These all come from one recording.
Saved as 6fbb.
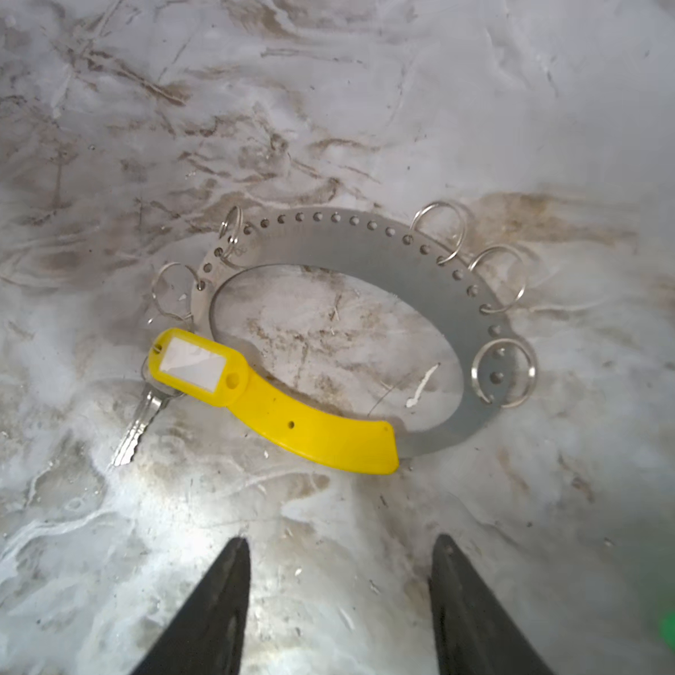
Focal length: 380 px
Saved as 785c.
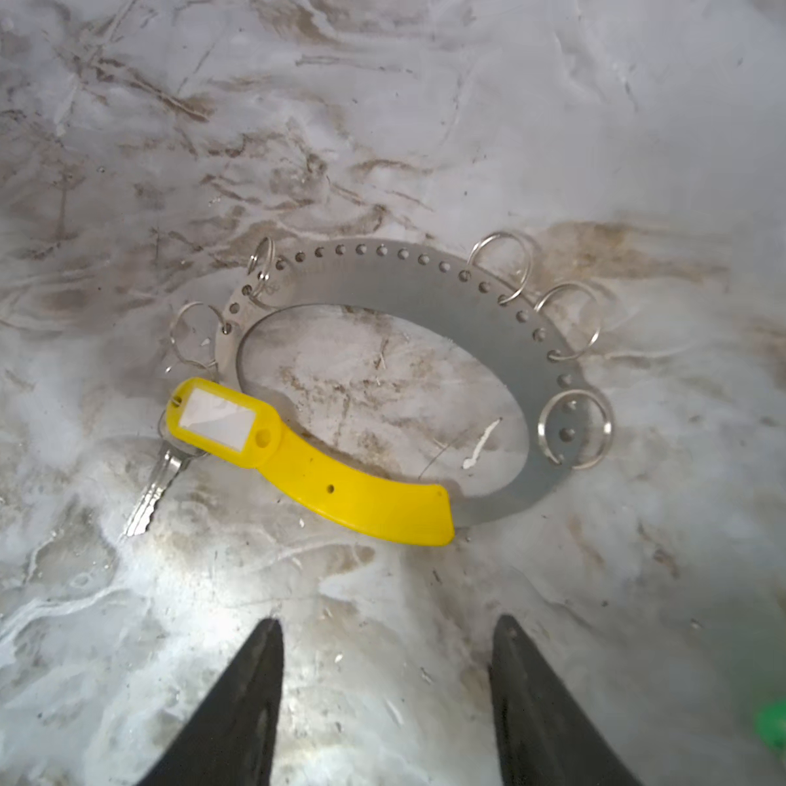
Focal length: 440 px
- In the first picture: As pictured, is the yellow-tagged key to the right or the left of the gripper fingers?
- left
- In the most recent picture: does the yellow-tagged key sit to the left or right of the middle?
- left
